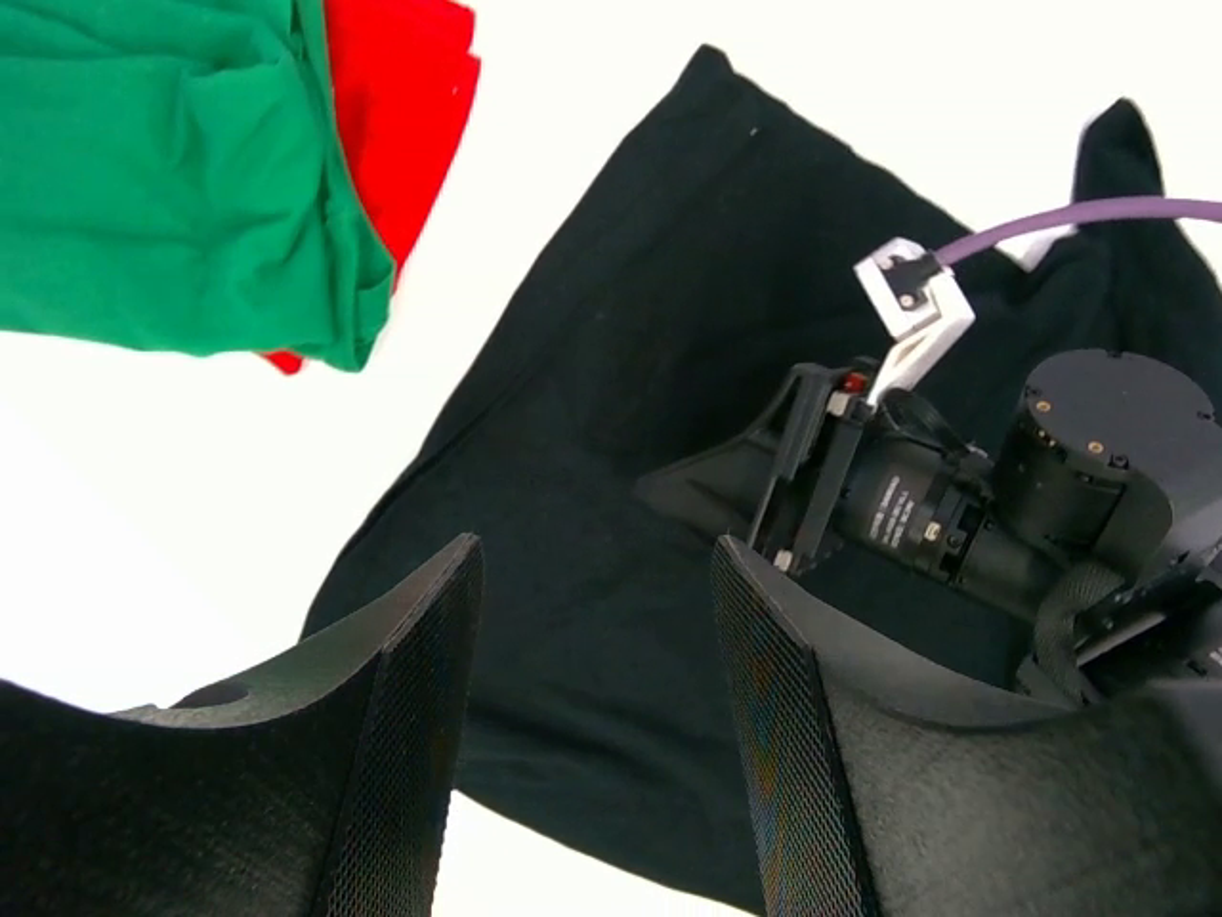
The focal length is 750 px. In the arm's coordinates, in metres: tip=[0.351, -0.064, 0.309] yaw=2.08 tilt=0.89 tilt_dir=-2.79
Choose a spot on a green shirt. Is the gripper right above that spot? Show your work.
Green shirt: pixel (172, 172)
Where the gripper would land: (504, 491)
Offset right in the image ≈ -0.157 m
Offset up in the image ≈ 0.153 m
Image right, in the arm's axes = (cos(yaw), sin(yaw)) = (cos(2.08), sin(2.08)) = (-0.487, 0.873)
Image up, in the arm's axes = (-sin(yaw), cos(yaw)) = (-0.873, -0.487)
Move = offset right × image right + offset up × image up = -0.157 × (-0.487, 0.873) + 0.153 × (-0.873, -0.487) = (-0.057, -0.212) m
Target = tip + move = (0.351, -0.064) + (-0.057, -0.212) = (0.294, -0.276) m
Distance to move = √((-0.057)² + (-0.212)²) = 0.220 m
Lined up (within 0.02 m)? 0.220 ≥ 0.02, so no
